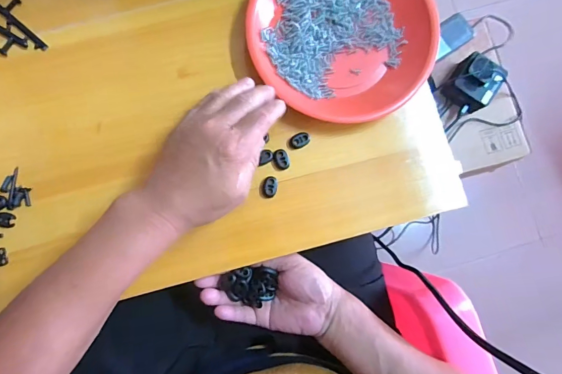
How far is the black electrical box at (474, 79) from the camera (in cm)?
65.9
